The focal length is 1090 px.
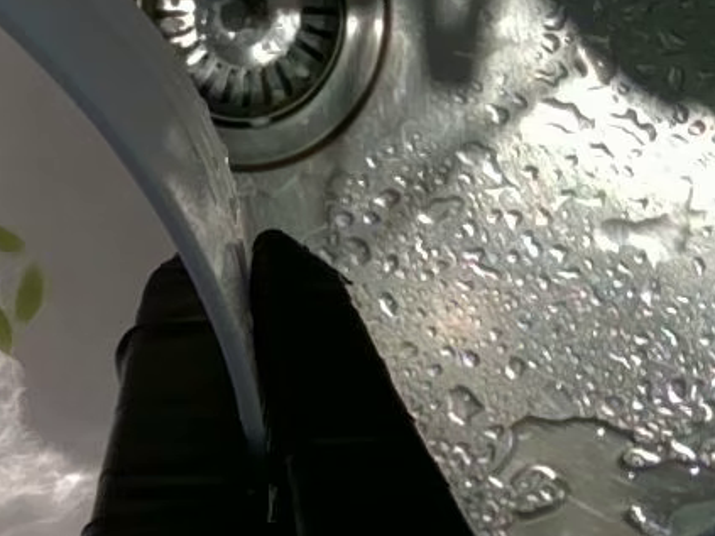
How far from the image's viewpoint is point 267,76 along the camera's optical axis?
40.7cm

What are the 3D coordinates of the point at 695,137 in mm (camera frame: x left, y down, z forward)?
(-106, -41, 381)

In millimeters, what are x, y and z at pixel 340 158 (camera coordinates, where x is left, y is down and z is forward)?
(9, -40, 412)

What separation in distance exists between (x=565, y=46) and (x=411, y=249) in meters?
0.09

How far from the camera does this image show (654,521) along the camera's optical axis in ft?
1.41

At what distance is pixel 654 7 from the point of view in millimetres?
369

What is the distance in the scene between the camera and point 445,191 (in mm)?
407

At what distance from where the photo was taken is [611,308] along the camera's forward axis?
40.7 cm

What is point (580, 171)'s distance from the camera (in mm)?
393

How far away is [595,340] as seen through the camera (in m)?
0.41

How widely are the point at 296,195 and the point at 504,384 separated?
0.348 ft

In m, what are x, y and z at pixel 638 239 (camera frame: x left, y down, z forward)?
(-0.092, -0.009, 0.397)

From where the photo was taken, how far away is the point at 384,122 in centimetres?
40.4

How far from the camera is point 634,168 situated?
38.9 centimetres
